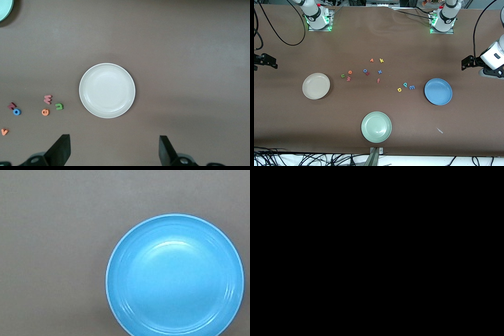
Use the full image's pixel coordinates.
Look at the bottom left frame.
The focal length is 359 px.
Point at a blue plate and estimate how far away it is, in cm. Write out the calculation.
Location: (174, 282)
Endpoints: (105, 282), (244, 282)
Apparent size = 244 - 105 = 139 px
Real size: about 19.8 cm
Depth = focal length * real size / apparent size = 359 * 19.8 / 139 = 51.1 cm
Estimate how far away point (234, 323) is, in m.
0.55
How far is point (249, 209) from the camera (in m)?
0.53
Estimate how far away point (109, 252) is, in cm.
52.9
